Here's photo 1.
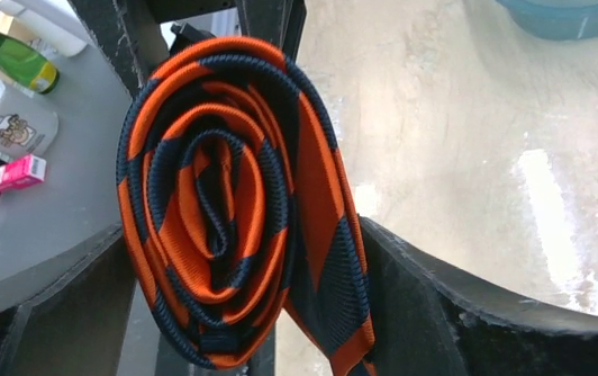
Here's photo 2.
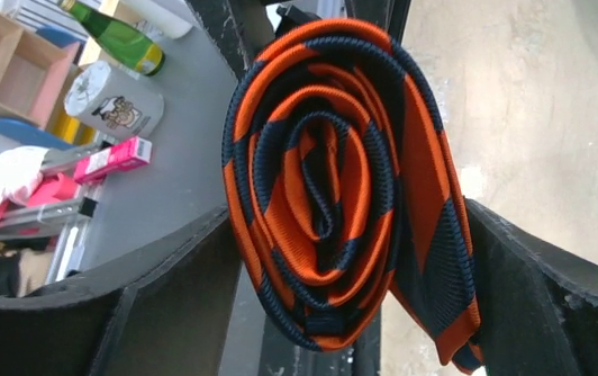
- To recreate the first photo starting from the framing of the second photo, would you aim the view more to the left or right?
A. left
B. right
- B. right
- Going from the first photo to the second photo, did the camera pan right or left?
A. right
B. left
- B. left
